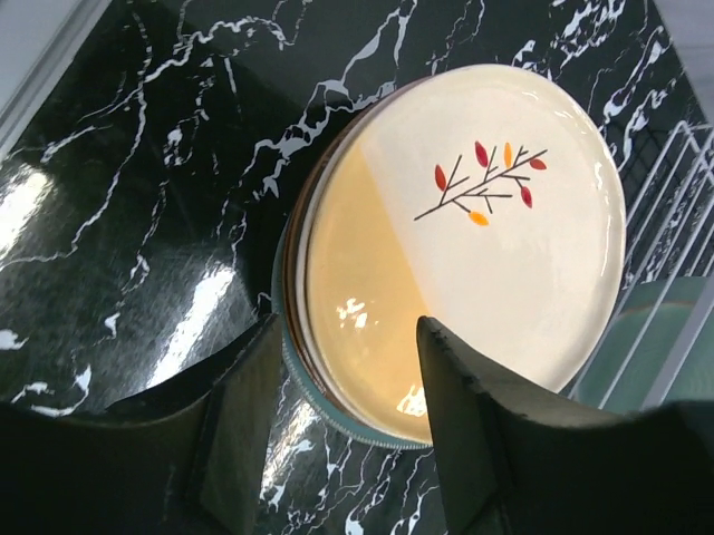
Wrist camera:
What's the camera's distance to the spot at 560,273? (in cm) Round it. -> 27 cm.
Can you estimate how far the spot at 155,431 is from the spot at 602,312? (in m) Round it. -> 0.30 m.
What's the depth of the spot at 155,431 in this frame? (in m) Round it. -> 0.05 m.
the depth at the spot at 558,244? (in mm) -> 261 mm.
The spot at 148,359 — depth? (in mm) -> 245 mm.
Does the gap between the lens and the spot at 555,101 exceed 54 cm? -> No.
